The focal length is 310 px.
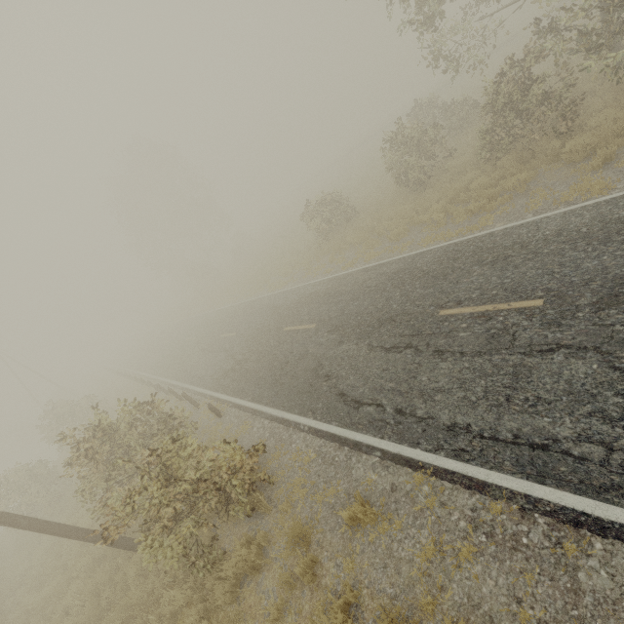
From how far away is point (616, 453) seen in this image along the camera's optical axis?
3.97 m

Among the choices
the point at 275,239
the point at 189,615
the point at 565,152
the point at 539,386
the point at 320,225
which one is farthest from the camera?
the point at 275,239

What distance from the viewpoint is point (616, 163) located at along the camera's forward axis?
27.6 feet

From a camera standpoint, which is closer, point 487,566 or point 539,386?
point 487,566

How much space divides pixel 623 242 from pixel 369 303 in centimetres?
627

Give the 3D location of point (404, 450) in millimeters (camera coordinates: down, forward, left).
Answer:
(2644, 5938, -1753)

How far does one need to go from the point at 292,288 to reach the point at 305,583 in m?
14.1

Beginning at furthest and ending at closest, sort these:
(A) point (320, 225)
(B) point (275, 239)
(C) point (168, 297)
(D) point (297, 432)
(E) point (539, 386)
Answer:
(C) point (168, 297) > (B) point (275, 239) > (A) point (320, 225) > (D) point (297, 432) > (E) point (539, 386)

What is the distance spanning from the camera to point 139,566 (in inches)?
324

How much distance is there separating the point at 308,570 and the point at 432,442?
308 centimetres

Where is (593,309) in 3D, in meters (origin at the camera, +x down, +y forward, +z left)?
(-0.04, 5.48, -4.94)

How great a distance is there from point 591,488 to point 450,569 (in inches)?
83.6

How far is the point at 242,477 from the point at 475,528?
16.0 ft

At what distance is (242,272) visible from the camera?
3281 centimetres

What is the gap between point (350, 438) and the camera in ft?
23.0

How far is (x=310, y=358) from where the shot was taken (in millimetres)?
10516

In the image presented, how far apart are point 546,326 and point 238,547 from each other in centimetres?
745

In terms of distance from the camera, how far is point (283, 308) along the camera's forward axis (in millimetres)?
15984

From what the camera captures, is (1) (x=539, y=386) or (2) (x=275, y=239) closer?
(1) (x=539, y=386)

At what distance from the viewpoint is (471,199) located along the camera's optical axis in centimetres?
1223

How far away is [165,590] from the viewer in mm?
7418

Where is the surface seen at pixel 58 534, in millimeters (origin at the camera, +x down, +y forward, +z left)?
(5634, 7891, 6399)

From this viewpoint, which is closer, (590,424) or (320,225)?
(590,424)
